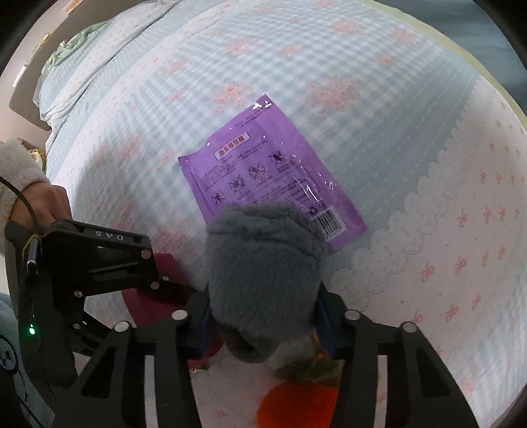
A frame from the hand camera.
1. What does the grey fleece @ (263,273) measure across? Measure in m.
0.053 metres.
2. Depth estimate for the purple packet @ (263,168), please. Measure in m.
0.146 metres.
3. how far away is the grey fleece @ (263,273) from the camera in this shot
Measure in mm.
84 millimetres.
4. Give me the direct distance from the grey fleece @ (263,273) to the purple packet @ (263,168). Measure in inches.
3.5 inches.
